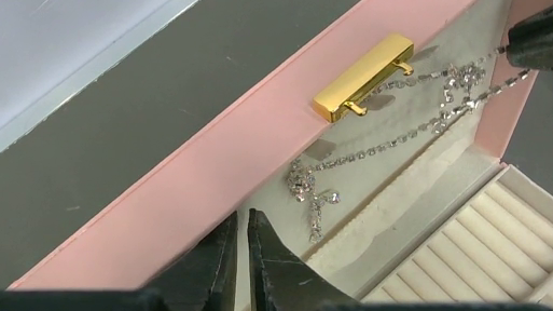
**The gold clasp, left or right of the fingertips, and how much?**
26 mm right.

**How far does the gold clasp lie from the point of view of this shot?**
109 mm.

